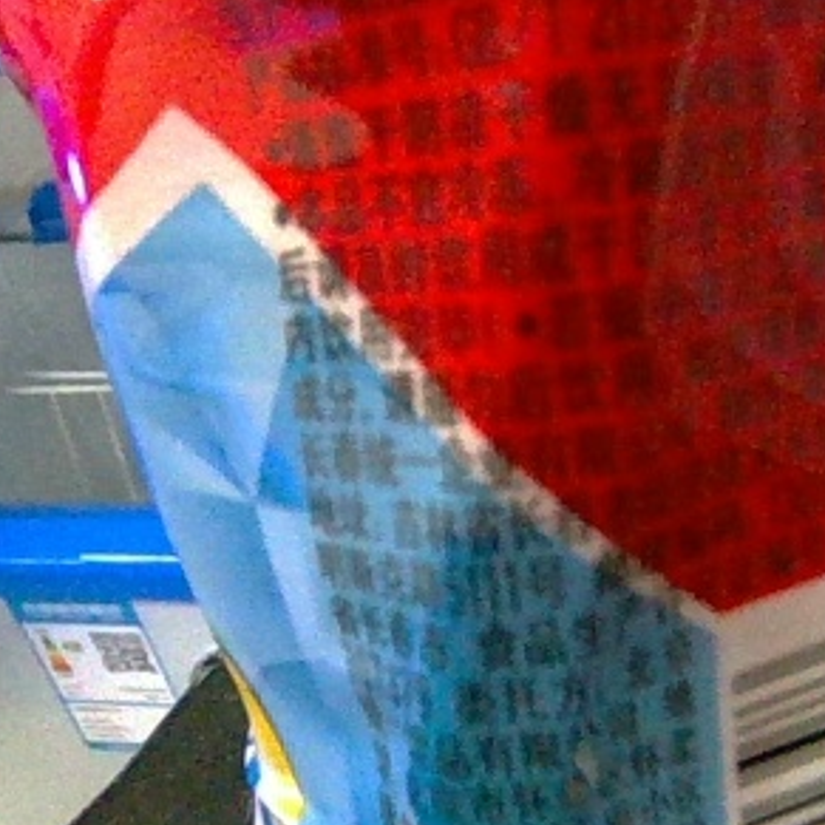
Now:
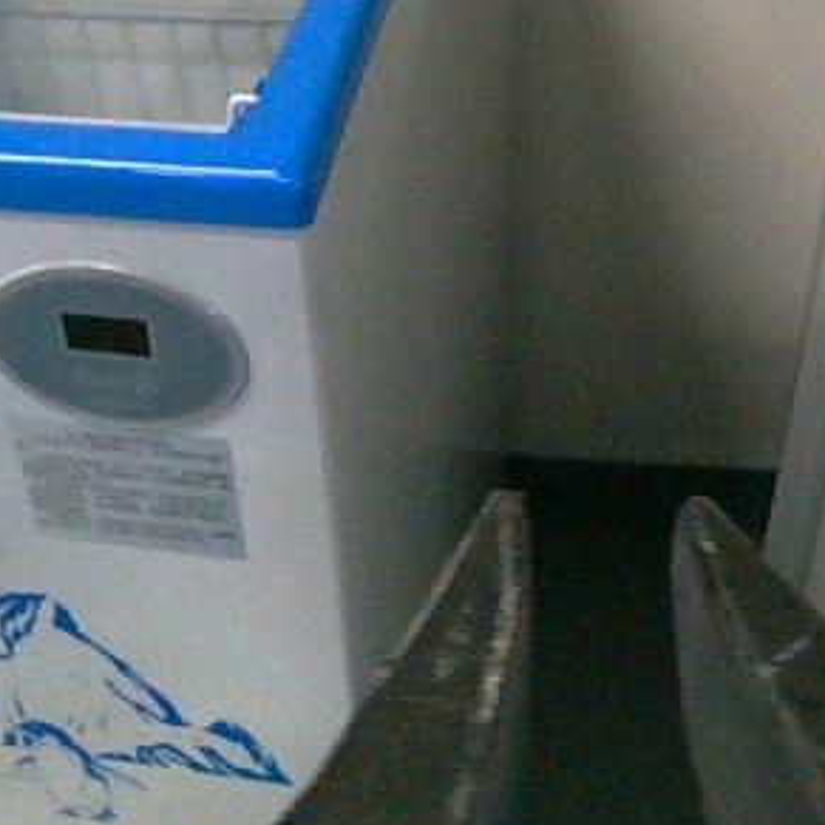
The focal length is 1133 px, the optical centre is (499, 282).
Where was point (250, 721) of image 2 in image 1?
out of view
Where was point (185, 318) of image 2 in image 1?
hidden
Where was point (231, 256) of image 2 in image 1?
hidden
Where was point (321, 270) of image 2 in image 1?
hidden
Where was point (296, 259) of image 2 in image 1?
hidden
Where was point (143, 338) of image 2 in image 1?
hidden
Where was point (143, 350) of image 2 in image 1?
hidden
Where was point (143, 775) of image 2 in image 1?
out of view
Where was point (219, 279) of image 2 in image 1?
hidden
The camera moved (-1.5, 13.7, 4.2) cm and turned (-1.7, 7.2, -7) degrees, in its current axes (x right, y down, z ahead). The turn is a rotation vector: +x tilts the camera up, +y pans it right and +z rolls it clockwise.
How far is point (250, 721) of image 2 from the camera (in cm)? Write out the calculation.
In image 1: out of view, so can't triangulate
Depth: about 59.7 cm
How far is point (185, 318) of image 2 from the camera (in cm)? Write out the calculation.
In image 1: hidden, so can't triangulate
Depth: about 47.2 cm
